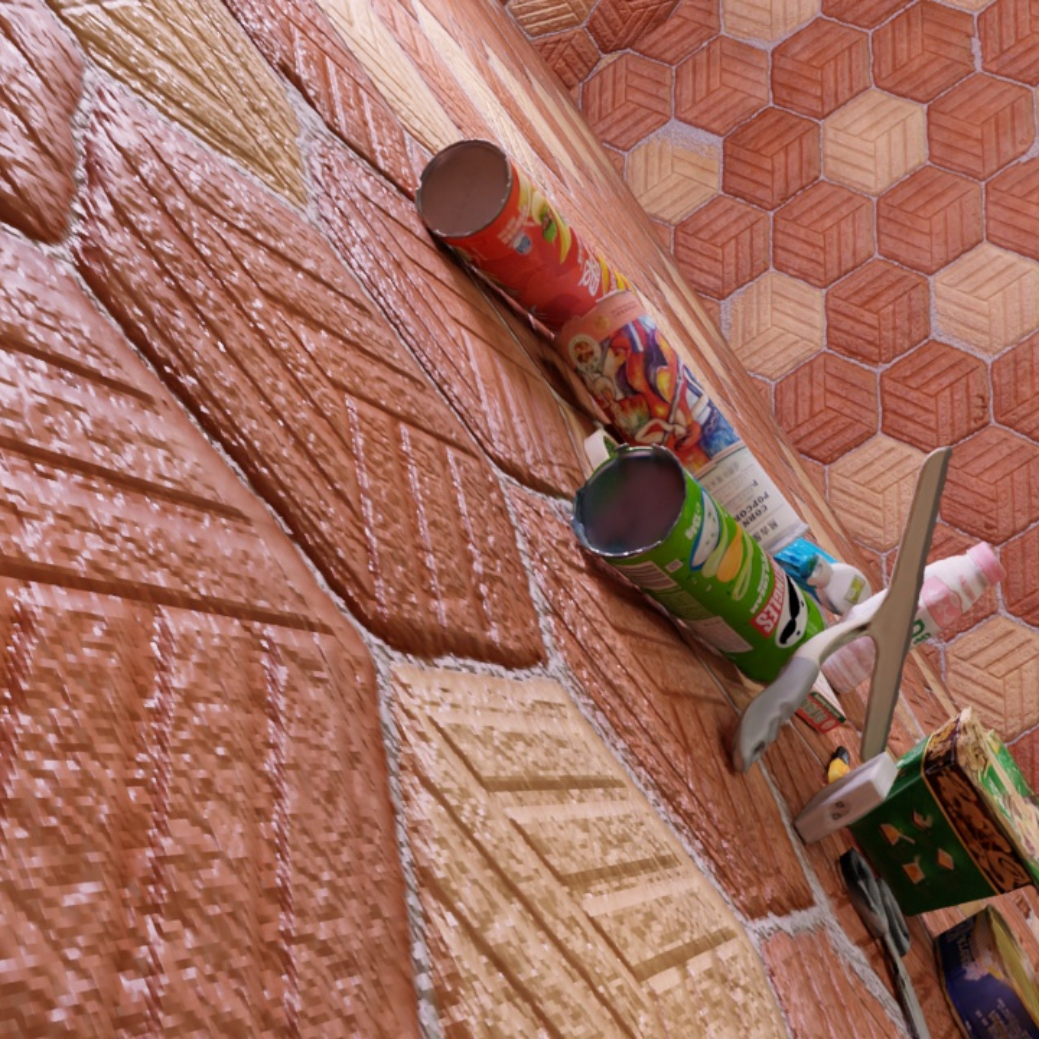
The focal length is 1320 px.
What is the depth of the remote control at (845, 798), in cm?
83.1
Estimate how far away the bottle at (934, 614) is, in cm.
126.8
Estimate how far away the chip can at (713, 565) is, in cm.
80.2
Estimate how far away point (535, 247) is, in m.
0.894
